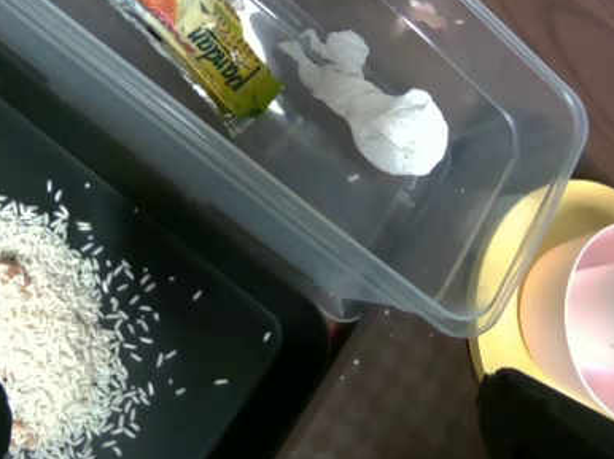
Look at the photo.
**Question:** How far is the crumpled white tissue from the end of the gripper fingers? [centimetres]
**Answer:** 22.2cm

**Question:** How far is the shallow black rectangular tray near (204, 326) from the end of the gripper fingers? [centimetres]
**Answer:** 18.8cm

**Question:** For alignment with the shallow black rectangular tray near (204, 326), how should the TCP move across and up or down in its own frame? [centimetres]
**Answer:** left 1.9cm, down 10.4cm

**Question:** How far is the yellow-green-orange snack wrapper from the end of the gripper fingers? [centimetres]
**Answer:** 22.9cm

